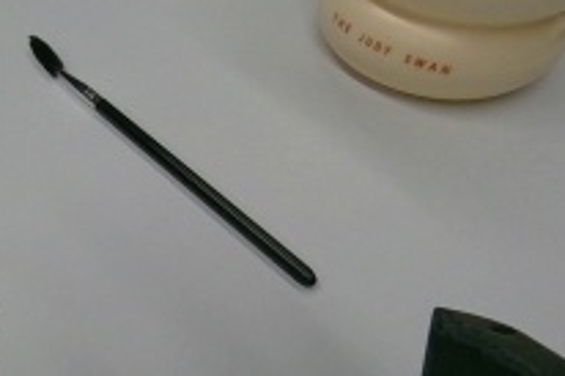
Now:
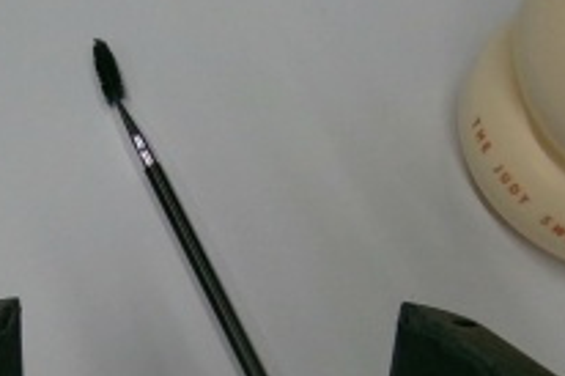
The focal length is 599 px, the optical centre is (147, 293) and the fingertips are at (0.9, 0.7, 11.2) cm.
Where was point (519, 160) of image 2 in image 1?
[373, 22]
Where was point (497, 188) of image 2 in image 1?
[364, 53]
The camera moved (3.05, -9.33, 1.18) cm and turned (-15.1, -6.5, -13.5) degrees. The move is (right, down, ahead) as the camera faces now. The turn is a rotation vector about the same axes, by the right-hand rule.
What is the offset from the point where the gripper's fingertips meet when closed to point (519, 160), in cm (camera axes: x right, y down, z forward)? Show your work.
In image 1: (373, 22)
Lens distortion: small
Without the rotation = (373, 22) rotated by (15.1, 6.5, 13.5) degrees = (595, -135)
Disparity in y = -135 - 160 = -295 px
Pixels from centre = -135 - 293 = -428 px
Depth = (focal length * move down - pixels from centre * move ahead) / disparity = (599 * (-9.33) - (-428) * 1.18) / (-295) = (-5588.67 - (-505.04)) / (-295) = -5083.63 / (-295) = 17.2 cm
Right of the camera = (x - centre x) * depth / focal length = (519 - 147) * 17.2 / 599 = 10.7 cm
Down from the camera = (y - centre y) * depth / focal length = (160 - 293) * 17.2 / 599 = -3.8 cm
From the fingertips = (right, down, depth) - fingertips = (10.7, -3.8, 17.2) - (0.9, 0.7, 11.2) = (9.8, -4.5, 6.0) cm
If I closed now, would that point be between the fingertips? no
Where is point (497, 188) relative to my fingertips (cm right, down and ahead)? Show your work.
In image 1: (364, 53)
Lens distortion: small
Without the rotation = (364, 53) rotated by (15.1, 6.5, 13.5) degrees = (568, -94)
Disparity in y = -94 - 188 = -282 px
Pixels from centre = -94 - 293 = -387 px
Depth = (focal length * move down - pixels from centre * move ahead) / disparity = (599 * (-9.33) - (-387) * 1.18) / (-282) = (-5588.67 - (-456.66)) / (-282) = -5132.01 / (-282) = 18.2 cm
Right of the camera ≈ 10.8 cm
Down from the camera ≈ -3.2 cm
From the fingertips = (right, down, depth) - fingertips = (10.8, -3.2, 18.2) - (0.9, 0.7, 11.2) = (9.9, -3.9, 7.0) cm
If I closed now, would that point be between the fingertips? no
